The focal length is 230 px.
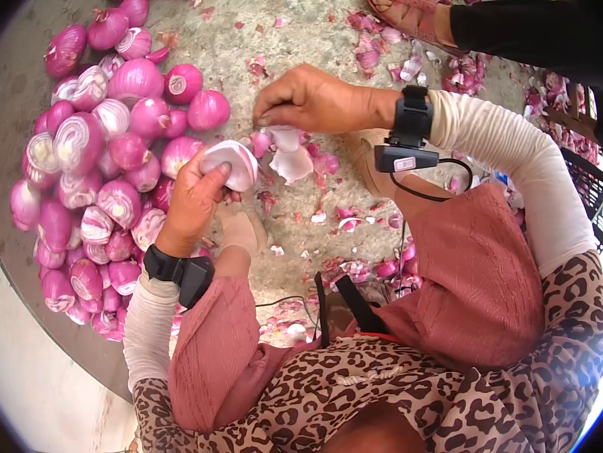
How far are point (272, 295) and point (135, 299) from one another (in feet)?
1.522

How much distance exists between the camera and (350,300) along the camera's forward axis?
407 millimetres

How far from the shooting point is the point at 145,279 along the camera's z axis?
24.2 cm

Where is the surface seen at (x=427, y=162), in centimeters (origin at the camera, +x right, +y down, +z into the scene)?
(13.7, -6.9, 21.7)

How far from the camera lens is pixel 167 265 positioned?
24.8cm

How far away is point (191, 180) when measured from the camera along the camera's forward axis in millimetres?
233

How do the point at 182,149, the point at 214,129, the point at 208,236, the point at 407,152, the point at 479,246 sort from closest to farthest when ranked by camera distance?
the point at 479,246, the point at 407,152, the point at 182,149, the point at 214,129, the point at 208,236

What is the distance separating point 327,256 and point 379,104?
0.453m

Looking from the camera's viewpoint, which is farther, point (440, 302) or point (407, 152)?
point (407, 152)

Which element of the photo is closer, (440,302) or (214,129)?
(440,302)

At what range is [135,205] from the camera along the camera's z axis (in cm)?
31.5

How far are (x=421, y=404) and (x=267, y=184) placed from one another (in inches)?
17.51

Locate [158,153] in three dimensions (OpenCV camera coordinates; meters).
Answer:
(-0.304, -0.152, 0.405)

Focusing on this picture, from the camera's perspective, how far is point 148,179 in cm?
33.4

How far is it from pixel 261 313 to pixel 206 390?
0.560 meters

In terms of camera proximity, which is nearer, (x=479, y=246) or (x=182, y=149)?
(x=479, y=246)

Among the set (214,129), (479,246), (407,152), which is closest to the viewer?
(479,246)

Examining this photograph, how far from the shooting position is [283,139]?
0.244m

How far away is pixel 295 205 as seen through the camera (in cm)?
50.4

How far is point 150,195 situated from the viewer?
409mm

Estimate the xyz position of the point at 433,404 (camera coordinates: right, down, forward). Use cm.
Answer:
(8.4, 11.5, 9.7)

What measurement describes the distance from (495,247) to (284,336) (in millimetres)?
797

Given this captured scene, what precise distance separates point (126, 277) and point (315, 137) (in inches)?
18.40
